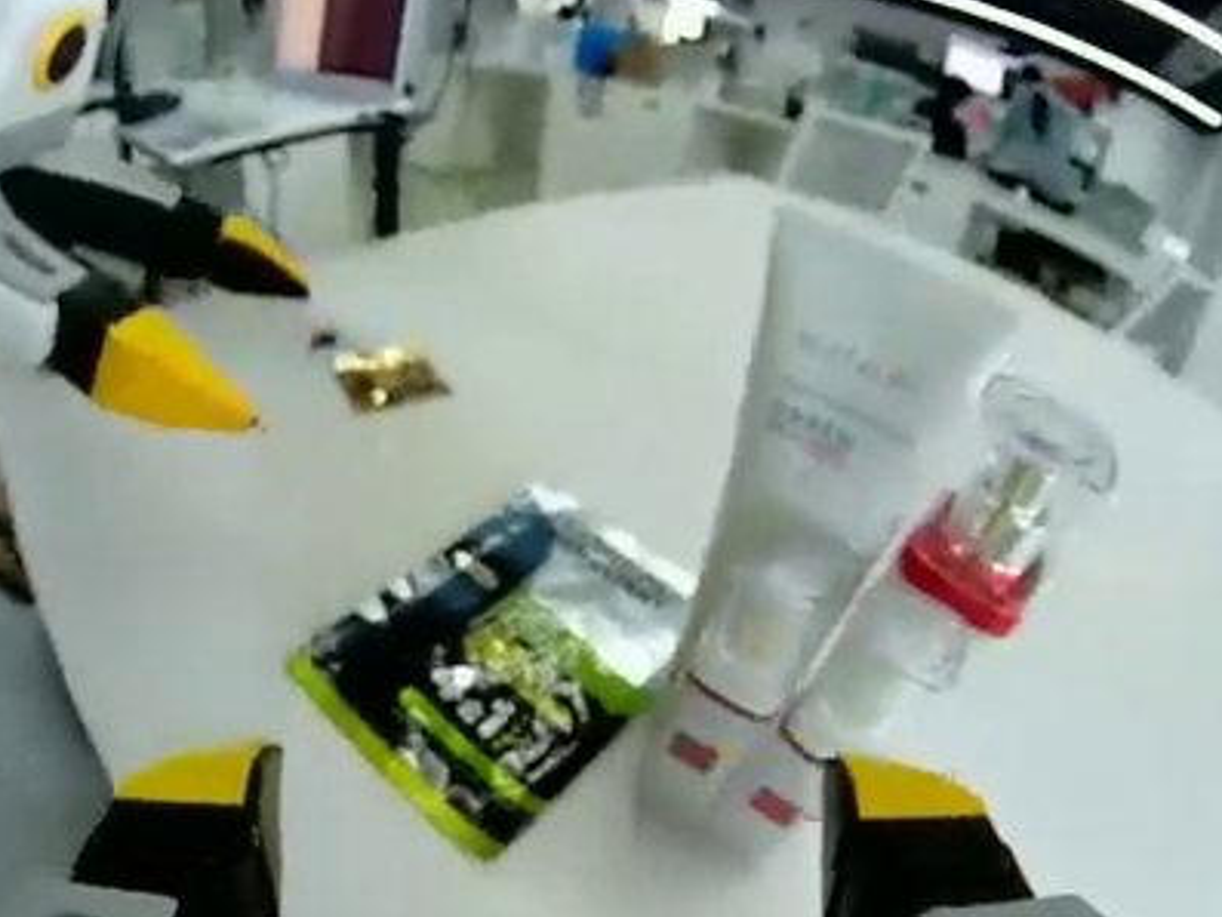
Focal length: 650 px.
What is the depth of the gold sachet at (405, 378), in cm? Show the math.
Physical size ≈ 6.9 cm
Edges: (338, 384), (442, 376)
Size in pixels = √((442 − 338)² + (384 − 376)²) = 104 px
Depth = focal length × physical size / size in pixels = 650 × 6.9 / 104 = 43.1 cm
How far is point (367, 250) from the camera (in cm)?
60.5
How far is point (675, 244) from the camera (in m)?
0.692
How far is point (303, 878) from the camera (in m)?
0.170
